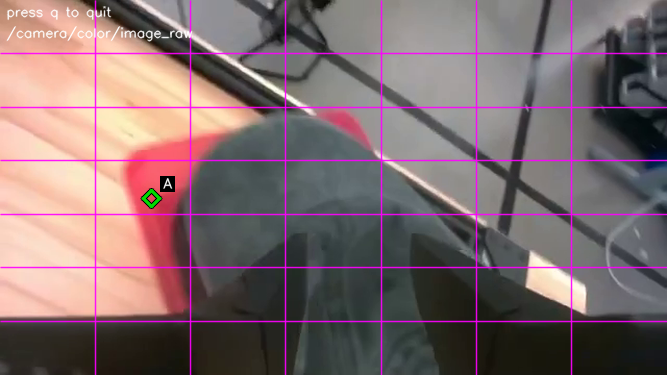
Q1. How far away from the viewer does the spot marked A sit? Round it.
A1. 23cm

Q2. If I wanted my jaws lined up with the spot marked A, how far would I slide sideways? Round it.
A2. 13cm to the left

